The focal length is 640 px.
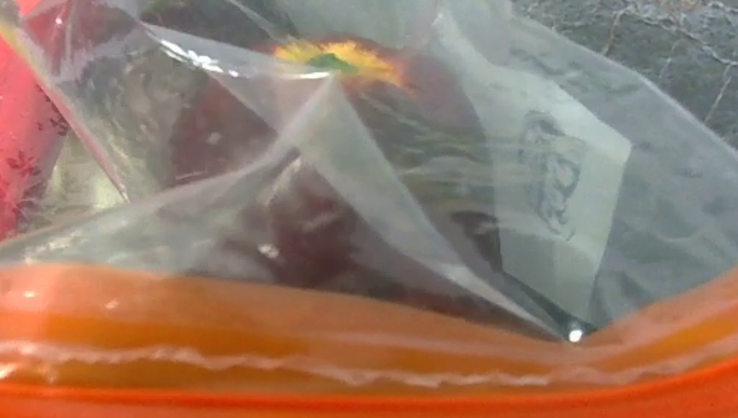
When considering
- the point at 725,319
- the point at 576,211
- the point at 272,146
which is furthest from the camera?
the point at 576,211

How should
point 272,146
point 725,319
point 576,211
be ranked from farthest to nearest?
point 576,211
point 272,146
point 725,319

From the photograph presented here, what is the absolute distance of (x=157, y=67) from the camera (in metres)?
0.129

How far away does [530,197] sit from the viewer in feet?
0.485

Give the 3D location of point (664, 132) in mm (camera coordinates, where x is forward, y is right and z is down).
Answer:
(142, 64, -17)

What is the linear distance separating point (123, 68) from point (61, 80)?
14mm

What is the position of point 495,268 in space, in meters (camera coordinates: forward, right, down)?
(0.145, 0.028, 0.013)

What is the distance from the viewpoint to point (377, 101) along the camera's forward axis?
0.462 feet

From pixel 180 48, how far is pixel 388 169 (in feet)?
0.166

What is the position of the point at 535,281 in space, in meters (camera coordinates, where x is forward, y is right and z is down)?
(0.147, 0.037, 0.016)

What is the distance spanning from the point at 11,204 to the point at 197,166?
0.134 feet

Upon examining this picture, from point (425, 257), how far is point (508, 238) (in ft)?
0.086

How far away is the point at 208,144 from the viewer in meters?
0.124

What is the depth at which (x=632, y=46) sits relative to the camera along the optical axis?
0.472 ft

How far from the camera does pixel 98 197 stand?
0.409 ft

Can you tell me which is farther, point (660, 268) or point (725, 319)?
point (660, 268)

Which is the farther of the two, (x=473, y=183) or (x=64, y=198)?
(x=473, y=183)

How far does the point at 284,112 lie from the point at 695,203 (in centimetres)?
8.9

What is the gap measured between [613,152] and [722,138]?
21mm

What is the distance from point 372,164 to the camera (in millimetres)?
134

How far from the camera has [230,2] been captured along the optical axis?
0.140 m

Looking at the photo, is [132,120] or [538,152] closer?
[132,120]

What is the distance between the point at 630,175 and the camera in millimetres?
144
